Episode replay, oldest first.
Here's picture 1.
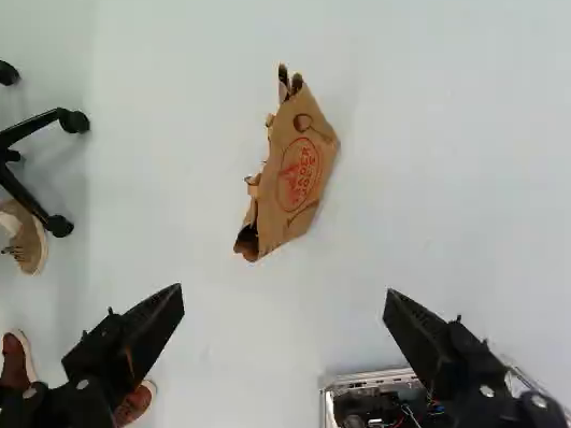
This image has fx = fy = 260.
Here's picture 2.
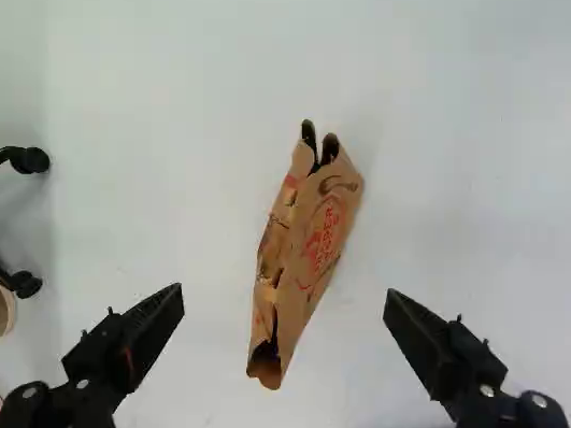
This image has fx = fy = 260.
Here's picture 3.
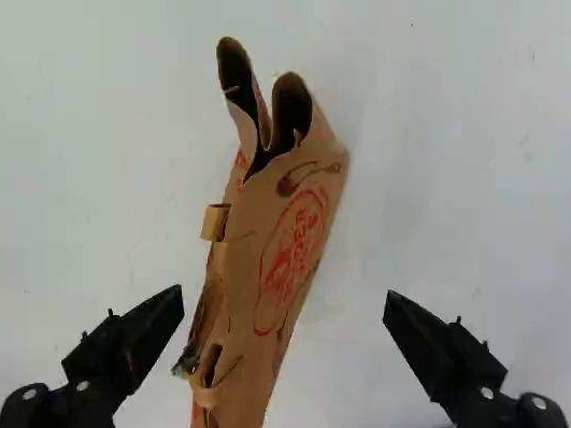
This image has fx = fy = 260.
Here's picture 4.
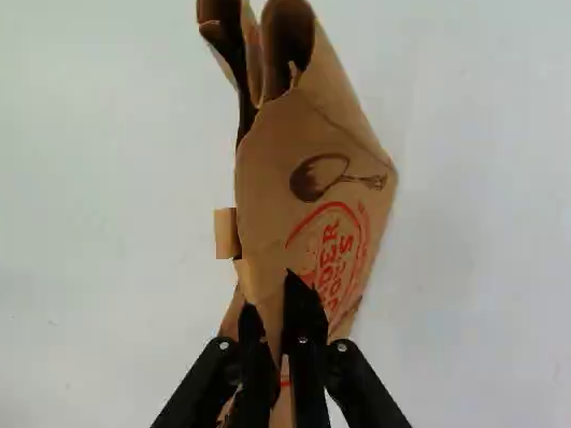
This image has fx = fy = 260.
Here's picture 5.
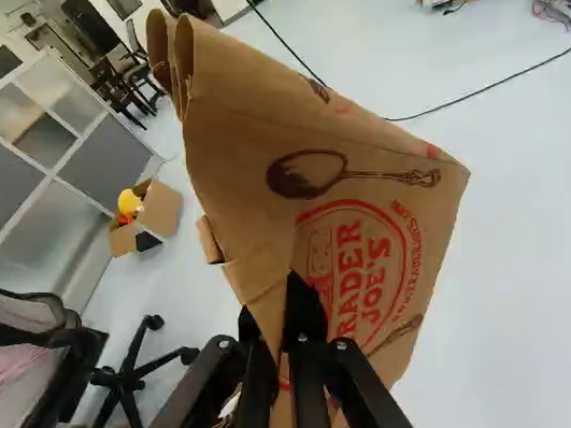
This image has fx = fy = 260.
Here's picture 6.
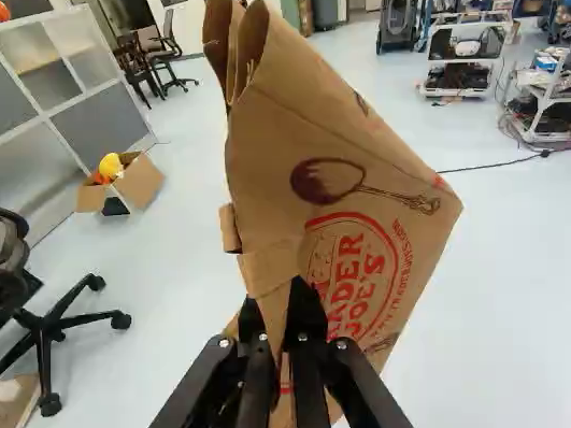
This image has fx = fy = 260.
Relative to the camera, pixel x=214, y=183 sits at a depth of 2067 mm.
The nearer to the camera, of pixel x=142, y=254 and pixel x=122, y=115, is pixel x=142, y=254.
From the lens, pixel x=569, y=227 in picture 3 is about 502 mm away.
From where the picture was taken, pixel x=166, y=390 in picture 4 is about 498 mm away.
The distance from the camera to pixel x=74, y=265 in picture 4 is 511 mm.
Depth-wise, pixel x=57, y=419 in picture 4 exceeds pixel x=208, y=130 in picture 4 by 76 mm.
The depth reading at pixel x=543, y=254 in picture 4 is 401 mm.
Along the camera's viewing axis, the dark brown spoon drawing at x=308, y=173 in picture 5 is 148 mm out.
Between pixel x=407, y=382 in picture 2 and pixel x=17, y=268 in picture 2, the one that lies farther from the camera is pixel x=17, y=268 in picture 2.
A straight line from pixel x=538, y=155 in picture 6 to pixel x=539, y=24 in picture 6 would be 4510 mm long.
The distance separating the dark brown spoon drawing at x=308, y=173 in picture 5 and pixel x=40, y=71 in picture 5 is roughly 2410 mm.
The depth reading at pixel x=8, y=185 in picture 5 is 1490 mm.
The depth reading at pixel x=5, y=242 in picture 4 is 530 mm.
